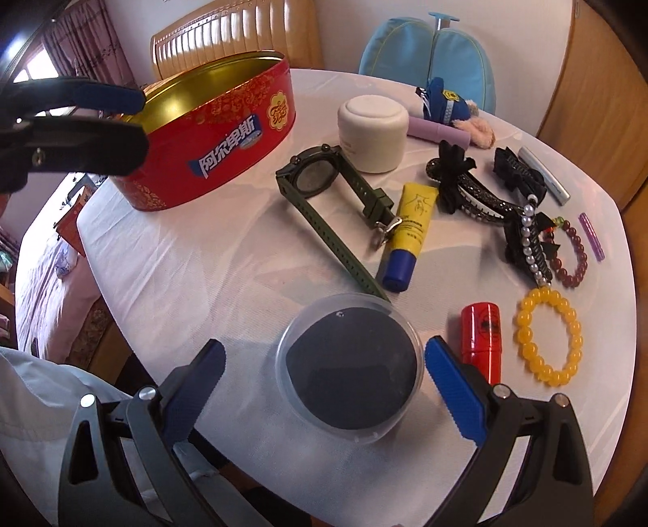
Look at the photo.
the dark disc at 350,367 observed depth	0.115 metres
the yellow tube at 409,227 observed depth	0.156 metres
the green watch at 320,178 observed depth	0.182 metres
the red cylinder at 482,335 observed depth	0.115 metres
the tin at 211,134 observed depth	0.171 metres
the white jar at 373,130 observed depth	0.160 metres
